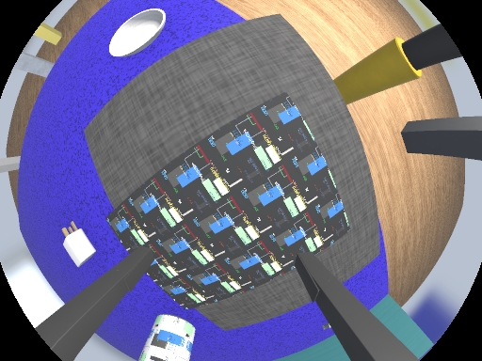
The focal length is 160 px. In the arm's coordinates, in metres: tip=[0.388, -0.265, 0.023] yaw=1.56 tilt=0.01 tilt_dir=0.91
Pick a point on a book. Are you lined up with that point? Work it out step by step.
Book: at (234, 208)
Going straight down, the gripper lands at: (226, 223)
Error right in the image ≈ 0.007 m
Error up in the image ≈ 0.015 m
Image right, in the arm's axes = (cos(yaw), sin(yaw)) = (cos(1.56), sin(1.56)) = (0.011, 1.000)
Image up, in the arm's axes = (-sin(yaw), cos(yaw)) = (-1.000, 0.011)
Move = error right · image right + error up · image up = 0.007 · (0.011, 1.000) + 0.015 · (-1.000, 0.011) = (-0.015, 0.007) m
New position = tip + move = (0.388, -0.265) + (-0.015, 0.007) = (0.373, -0.258) m
Length of the move = √((-0.015)² + 0.007²) = 0.017 m
Lined up (within 0.02 m)? 0.017 < 0.02, so yes
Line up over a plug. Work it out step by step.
Plug: at (78, 243)
Going straight down, the gripper lands at: (226, 223)
Error right in the image ≈ -0.228 m
Error up in the image ≈ -0.053 m
Image right, in the arm's axes = (cos(yaw), sin(yaw)) = (cos(1.56), sin(1.56)) = (0.011, 1.000)
Image up, in the arm's axes = (-sin(yaw), cos(yaw)) = (-1.000, 0.011)
Move = error right · image right + error up · image up = -0.228 · (0.011, 1.000) + (-0.053) · (-1.000, 0.011) = (0.050, -0.229) m
New position = tip + move = (0.388, -0.265) + (0.050, -0.229) = (0.438, -0.494) m
Length of the move = √(0.050² + (-0.229)²) = 0.234 m
Lined up before moving (within 0.02 m)? 0.234 ≥ 0.02, so no
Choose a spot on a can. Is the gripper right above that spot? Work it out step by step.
Can: at (171, 336)
Going straight down, the gripper lands at: (226, 223)
Error right in the image ≈ -0.090 m
Error up in the image ≈ -0.192 m
Image right, in the arm's axes = (cos(yaw), sin(yaw)) = (cos(1.56), sin(1.56)) = (0.011, 1.000)
Image up, in the arm's axes = (-sin(yaw), cos(yaw)) = (-1.000, 0.011)
Move = error right · image right + error up · image up = -0.090 · (0.011, 1.000) + (-0.192) · (-1.000, 0.011) = (0.191, -0.092) m
New position = tip + move = (0.388, -0.265) + (0.191, -0.092) = (0.579, -0.357) m
Length of the move = √(0.191² + (-0.092)²) = 0.212 m
Lined up (within 0.02 m)? 0.212 ≥ 0.02, so no
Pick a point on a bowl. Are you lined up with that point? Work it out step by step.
Bowl: at (140, 35)
Going straight down, the gripper lands at: (226, 223)
Error right in the image ≈ -0.118 m
Error up in the image ≈ 0.229 m
Image right, in the arm's axes = (cos(yaw), sin(yaw)) = (cos(1.56), sin(1.56)) = (0.011, 1.000)
Image up, in the arm's axes = (-sin(yaw), cos(yaw)) = (-1.000, 0.011)
Move = error right · image right + error up · image up = -0.118 · (0.011, 1.000) + 0.229 · (-1.000, 0.011) = (-0.230, -0.115) m
New position = tip + move = (0.388, -0.265) + (-0.230, -0.115) = (0.158, -0.380) m
Length of the move = √((-0.230)² + (-0.115)²) = 0.257 m
Lined up (within 0.02 m)? 0.257 ≥ 0.02, so no
